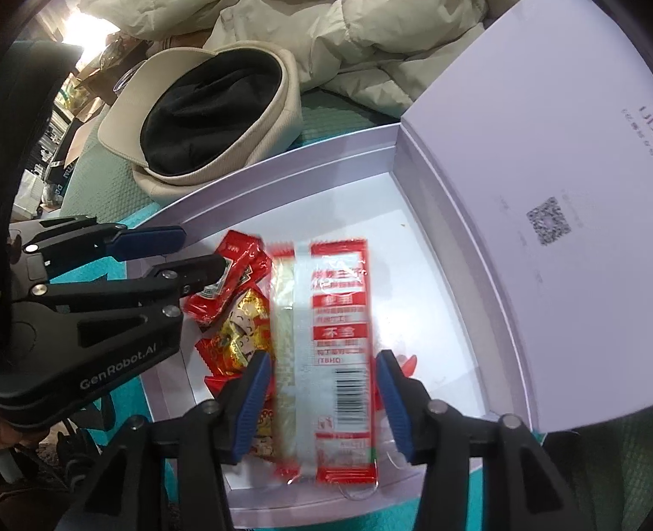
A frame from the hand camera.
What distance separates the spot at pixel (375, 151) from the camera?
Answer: 174 millimetres
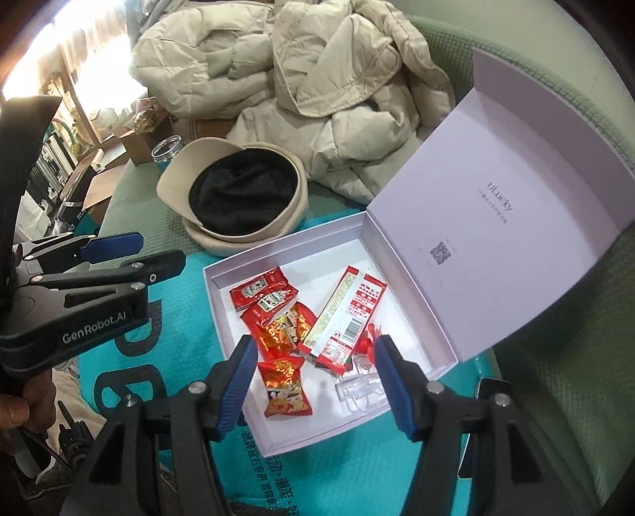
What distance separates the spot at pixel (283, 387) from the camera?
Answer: 230 millimetres
